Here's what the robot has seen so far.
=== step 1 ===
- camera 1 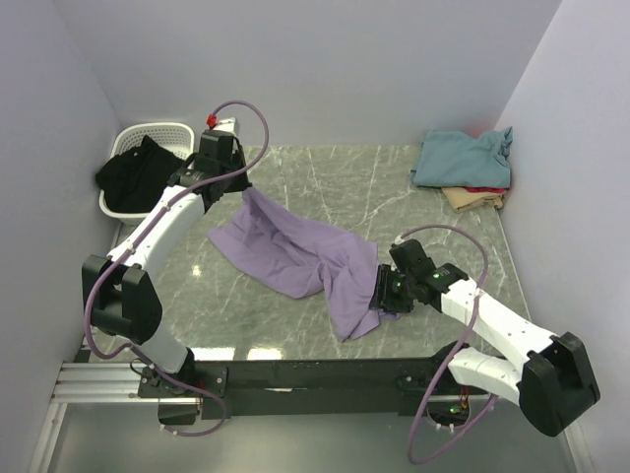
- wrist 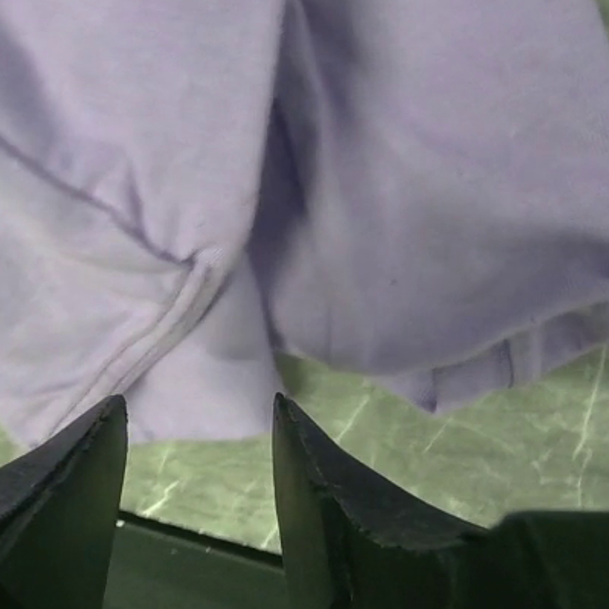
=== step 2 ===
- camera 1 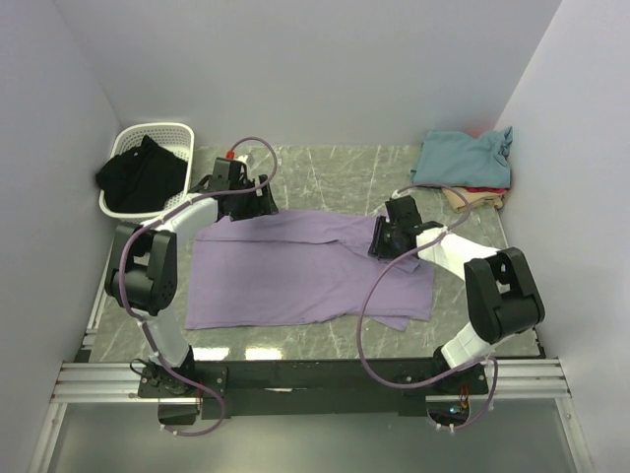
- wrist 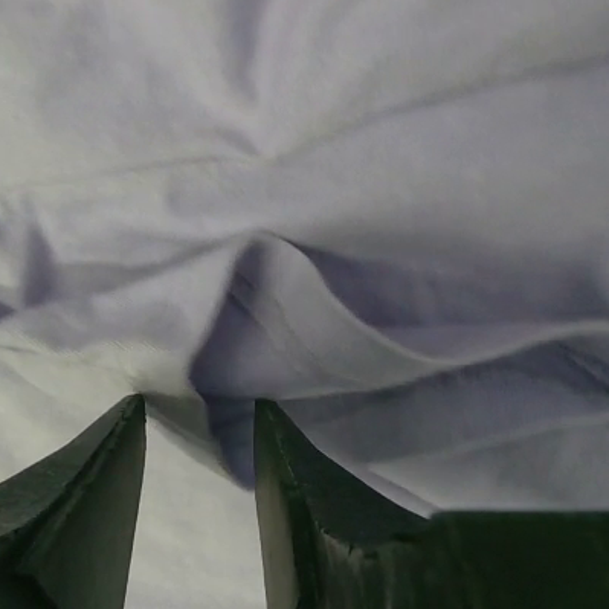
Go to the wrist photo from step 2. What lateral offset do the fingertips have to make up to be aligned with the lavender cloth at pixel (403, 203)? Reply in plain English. Estimate: 0.05m to the right.
